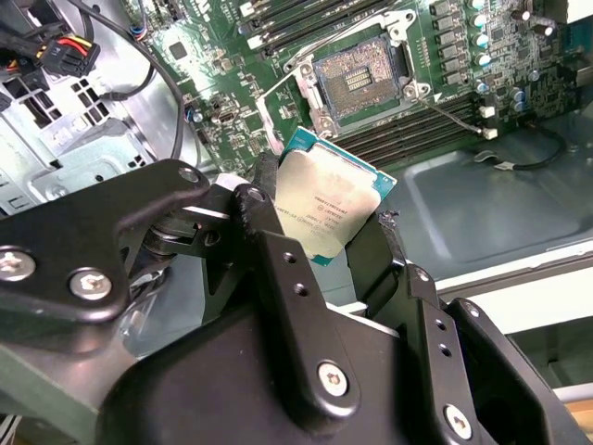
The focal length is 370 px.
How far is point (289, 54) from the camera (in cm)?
27.9
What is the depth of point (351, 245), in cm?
15.6
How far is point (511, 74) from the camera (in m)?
0.284
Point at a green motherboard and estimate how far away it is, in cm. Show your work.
Location: (359, 71)
Edges: (180, 86), (576, 86)
Size in pixels = 576 - 180 = 396 px
Actual size: about 31.0 cm
Distance = focal length * actual size / size in pixels = 370 * 31.0 / 396 = 29.0 cm
